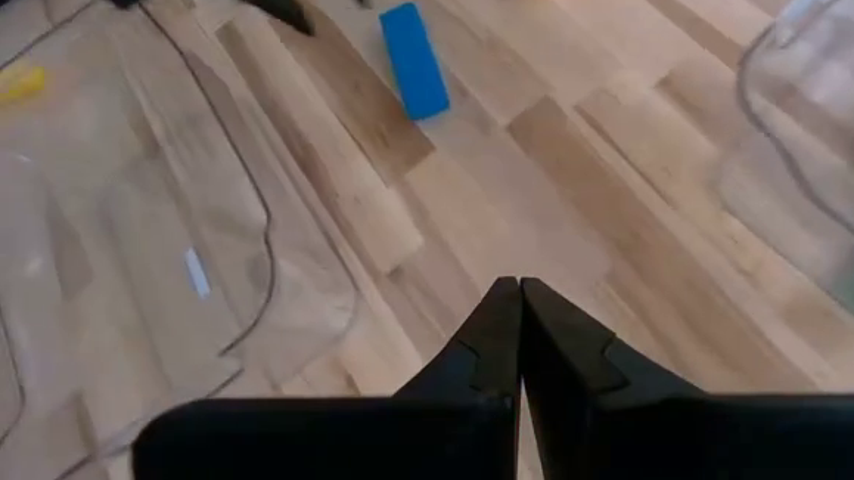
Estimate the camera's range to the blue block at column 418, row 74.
The depth is 339 mm.
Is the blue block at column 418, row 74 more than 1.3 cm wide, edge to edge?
Yes
